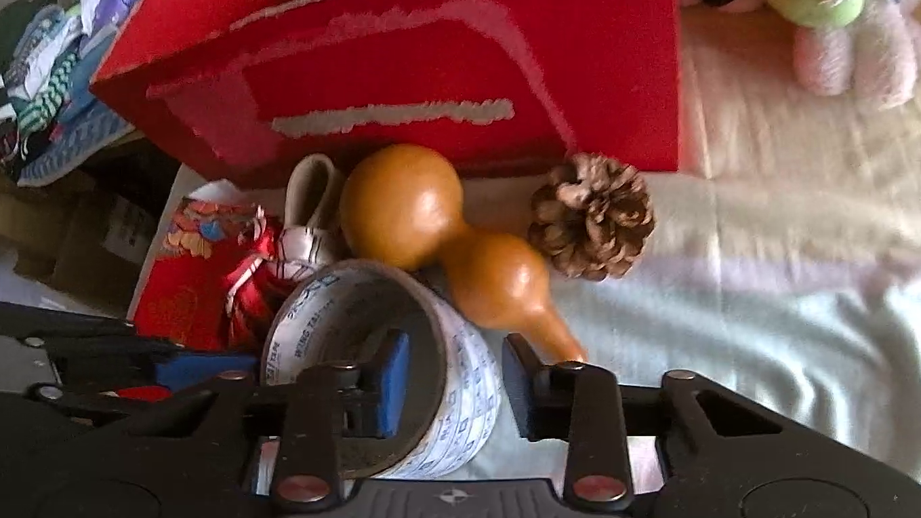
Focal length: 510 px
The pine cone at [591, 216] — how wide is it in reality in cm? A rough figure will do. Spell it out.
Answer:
Five centimetres.
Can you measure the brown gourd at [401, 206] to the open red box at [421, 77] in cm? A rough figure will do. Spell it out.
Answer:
Five centimetres.
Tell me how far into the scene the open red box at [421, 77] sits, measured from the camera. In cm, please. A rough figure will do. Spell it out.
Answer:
Nineteen centimetres.
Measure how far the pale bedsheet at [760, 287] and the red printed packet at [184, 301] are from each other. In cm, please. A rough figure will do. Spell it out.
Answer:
Twenty-eight centimetres.
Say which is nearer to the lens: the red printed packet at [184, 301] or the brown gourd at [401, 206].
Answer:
The brown gourd.
